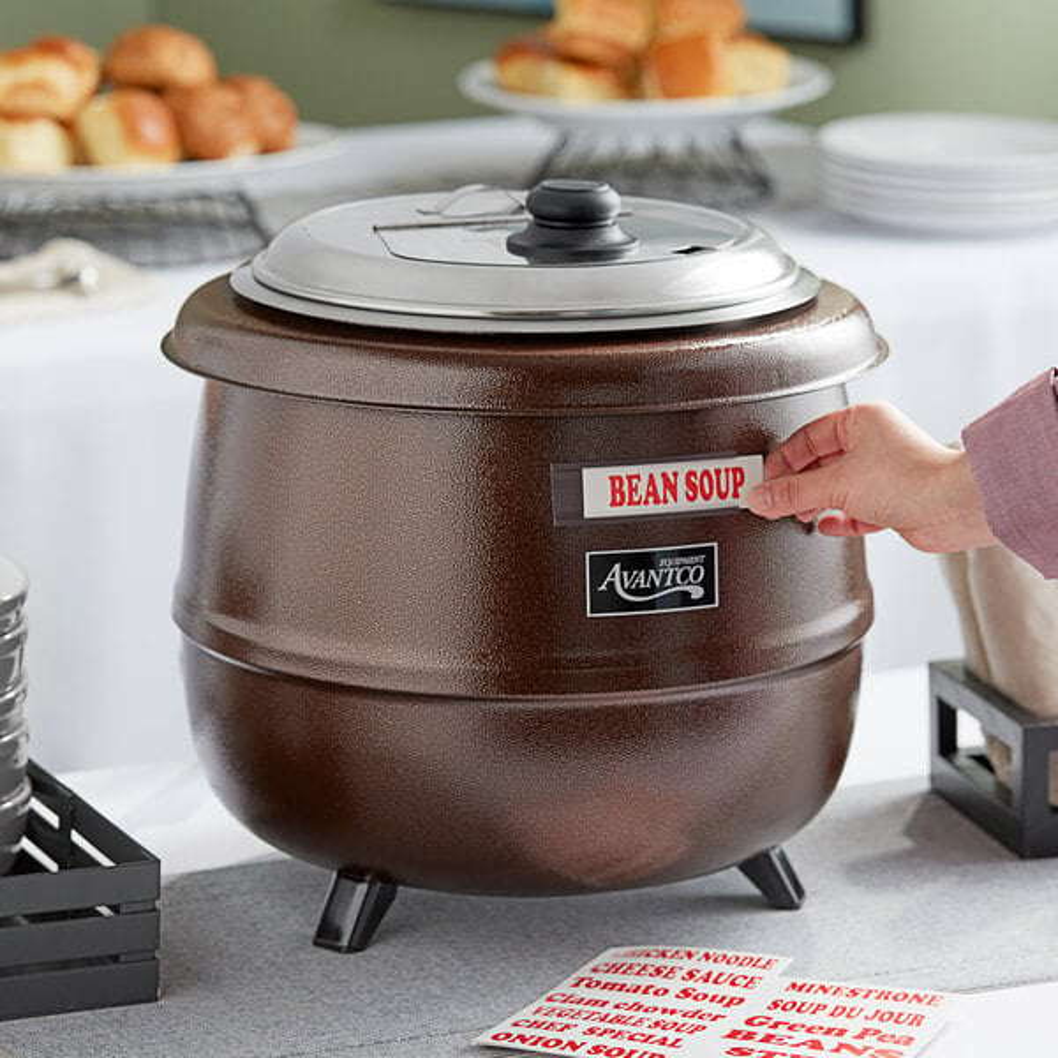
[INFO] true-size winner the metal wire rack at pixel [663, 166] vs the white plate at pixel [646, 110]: The white plate.
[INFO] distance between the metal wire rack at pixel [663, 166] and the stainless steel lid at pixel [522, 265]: 4.7ft.
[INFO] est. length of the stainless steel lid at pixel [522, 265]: 0.9ft.
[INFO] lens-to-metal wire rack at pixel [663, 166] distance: 9.5ft.
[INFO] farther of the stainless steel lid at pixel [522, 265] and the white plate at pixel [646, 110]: The white plate.
